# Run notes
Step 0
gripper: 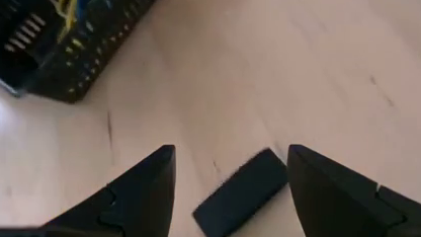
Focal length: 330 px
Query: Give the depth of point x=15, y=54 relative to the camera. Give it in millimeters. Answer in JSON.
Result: {"estimate_mm": 276}
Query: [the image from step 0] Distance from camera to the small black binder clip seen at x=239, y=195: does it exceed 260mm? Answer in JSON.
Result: {"estimate": false}
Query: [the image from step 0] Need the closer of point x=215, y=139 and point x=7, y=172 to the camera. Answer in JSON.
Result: {"estimate": "point x=215, y=139"}
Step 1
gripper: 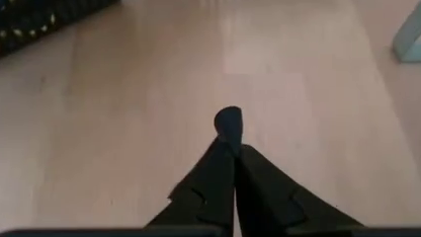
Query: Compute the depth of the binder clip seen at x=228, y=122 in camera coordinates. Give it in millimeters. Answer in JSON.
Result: {"estimate_mm": 110}
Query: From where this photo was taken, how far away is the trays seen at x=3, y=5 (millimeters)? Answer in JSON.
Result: {"estimate_mm": 164}
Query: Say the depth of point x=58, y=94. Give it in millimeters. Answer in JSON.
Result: {"estimate_mm": 186}
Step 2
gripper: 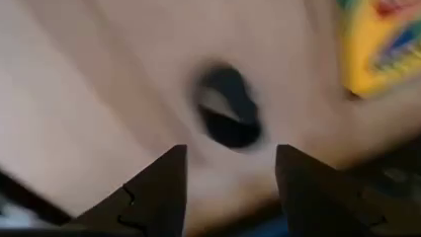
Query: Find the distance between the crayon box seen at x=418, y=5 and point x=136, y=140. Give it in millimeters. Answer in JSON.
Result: {"estimate_mm": 155}
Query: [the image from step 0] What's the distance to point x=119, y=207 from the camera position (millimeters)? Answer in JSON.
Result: {"estimate_mm": 65}
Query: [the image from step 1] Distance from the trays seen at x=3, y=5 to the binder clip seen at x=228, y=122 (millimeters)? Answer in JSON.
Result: {"estimate_mm": 138}
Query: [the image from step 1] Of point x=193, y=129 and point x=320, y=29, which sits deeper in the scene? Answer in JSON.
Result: {"estimate": "point x=320, y=29"}
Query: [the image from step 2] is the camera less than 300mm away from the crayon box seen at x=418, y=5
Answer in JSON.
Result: {"estimate": true}
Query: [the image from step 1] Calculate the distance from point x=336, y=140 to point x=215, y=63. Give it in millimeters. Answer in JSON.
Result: {"estimate_mm": 82}
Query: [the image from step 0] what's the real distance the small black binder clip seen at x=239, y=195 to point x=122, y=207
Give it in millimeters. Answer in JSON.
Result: {"estimate_mm": 109}
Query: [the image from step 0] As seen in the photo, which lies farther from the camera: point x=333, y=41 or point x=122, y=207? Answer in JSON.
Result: {"estimate": "point x=333, y=41"}
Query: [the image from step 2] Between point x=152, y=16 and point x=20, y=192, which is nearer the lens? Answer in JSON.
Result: {"estimate": "point x=152, y=16"}
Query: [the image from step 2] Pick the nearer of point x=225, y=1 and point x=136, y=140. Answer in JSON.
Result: {"estimate": "point x=225, y=1"}
